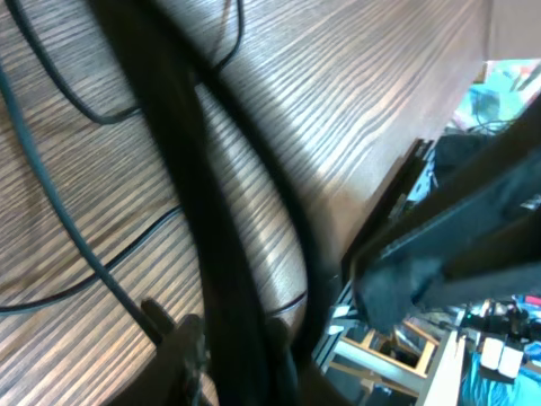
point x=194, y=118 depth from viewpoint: 19 centimetres
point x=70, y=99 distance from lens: 14 centimetres
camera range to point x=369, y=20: 32 centimetres
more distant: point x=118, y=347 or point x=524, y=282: point x=118, y=347
